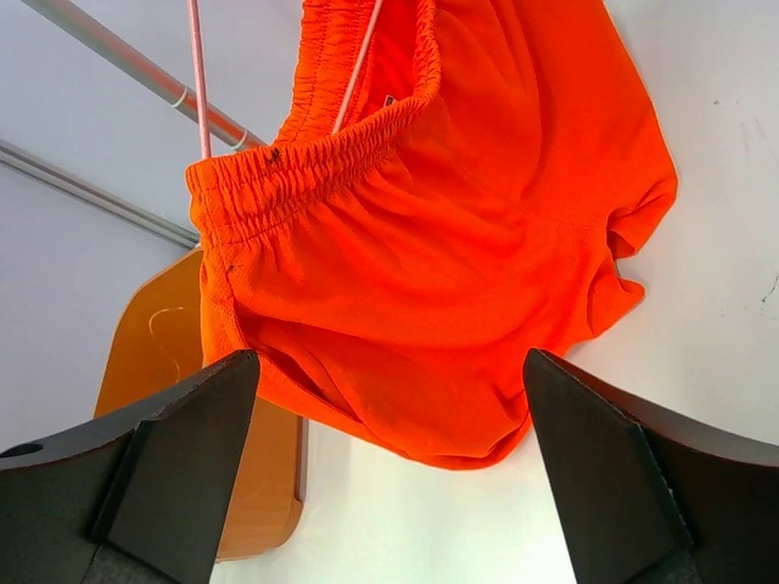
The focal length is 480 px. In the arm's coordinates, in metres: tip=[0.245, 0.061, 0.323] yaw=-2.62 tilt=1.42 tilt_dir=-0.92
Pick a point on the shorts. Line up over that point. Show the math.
Shorts: pixel (449, 243)
Going straight down, the gripper lands at: (647, 473)
Gap right in the picture ≈ -0.061 m
Gap up in the picture ≈ 0.150 m
Picture right, in the arm's axes = (cos(yaw), sin(yaw)) = (cos(-2.62), sin(-2.62)) = (-0.867, -0.498)
Picture up, in the arm's axes = (-sin(yaw), cos(yaw)) = (0.498, -0.867)
Move = gap right * picture right + gap up * picture up = -0.061 * (-0.867, -0.498) + 0.150 * (0.498, -0.867) = (0.128, -0.100) m
Goal = tip + move = (0.245, 0.061) + (0.128, -0.100) = (0.373, -0.039) m
Length of the move = sqrt(0.128^2 + (-0.100)^2) = 0.162 m
Lined up to begin with (within 0.02 m)? 0.162 >= 0.02, so no
